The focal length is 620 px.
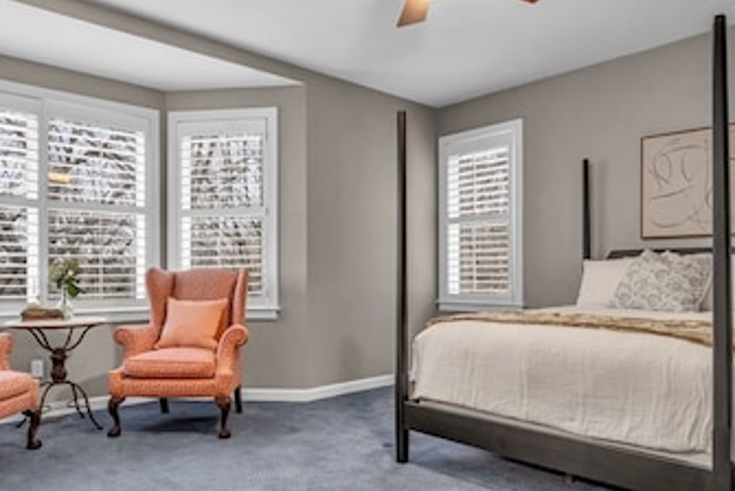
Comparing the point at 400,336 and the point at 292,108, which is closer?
the point at 400,336

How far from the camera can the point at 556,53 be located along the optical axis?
4635mm

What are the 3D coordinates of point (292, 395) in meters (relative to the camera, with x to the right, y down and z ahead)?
(-0.59, 1.19, 4.82)

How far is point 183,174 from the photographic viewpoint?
16.4ft

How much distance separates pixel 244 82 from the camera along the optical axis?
488 centimetres

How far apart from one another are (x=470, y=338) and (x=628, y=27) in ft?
8.09

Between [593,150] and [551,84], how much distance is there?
69 centimetres

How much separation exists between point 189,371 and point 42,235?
5.27 ft

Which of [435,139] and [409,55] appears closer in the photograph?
[409,55]

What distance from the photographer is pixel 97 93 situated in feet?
15.4

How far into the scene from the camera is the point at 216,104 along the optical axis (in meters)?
5.02

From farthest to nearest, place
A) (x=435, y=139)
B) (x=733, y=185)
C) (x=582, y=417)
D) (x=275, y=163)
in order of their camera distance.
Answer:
1. (x=435, y=139)
2. (x=275, y=163)
3. (x=733, y=185)
4. (x=582, y=417)

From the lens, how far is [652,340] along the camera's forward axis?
2494 mm

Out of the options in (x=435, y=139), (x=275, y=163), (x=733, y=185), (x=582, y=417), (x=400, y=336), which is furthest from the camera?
(x=435, y=139)

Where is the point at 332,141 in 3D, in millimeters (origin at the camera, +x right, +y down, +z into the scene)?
(-296, -854, 5160)

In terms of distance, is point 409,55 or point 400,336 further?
point 409,55

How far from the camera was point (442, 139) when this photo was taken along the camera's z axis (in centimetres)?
600

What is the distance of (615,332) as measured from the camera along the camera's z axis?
2643 millimetres

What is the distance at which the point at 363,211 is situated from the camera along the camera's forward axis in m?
5.39

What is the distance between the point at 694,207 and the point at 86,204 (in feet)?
14.2

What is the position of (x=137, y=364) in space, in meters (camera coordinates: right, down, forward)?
(-1.45, 0.75, 3.81)

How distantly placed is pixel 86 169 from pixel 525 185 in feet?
11.5

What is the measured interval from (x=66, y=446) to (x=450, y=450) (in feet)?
7.31
